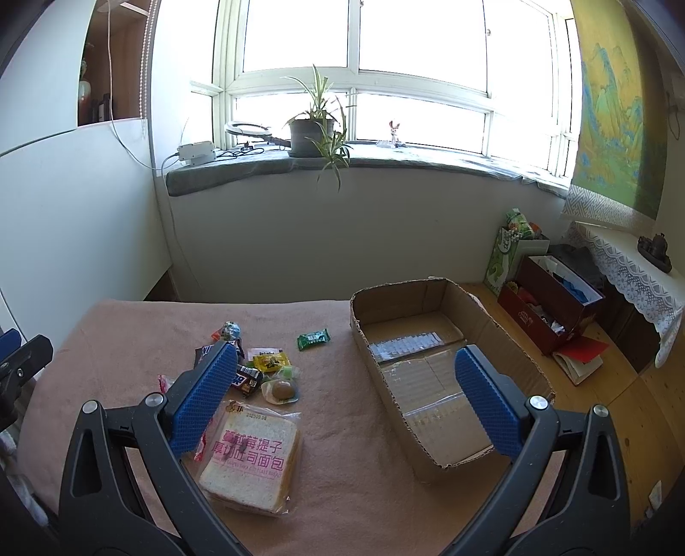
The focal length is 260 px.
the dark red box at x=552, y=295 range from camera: 63.0 cm
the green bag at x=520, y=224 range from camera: 74.7 cm
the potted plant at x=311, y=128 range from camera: 65.7 cm
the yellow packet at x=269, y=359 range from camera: 31.8 cm
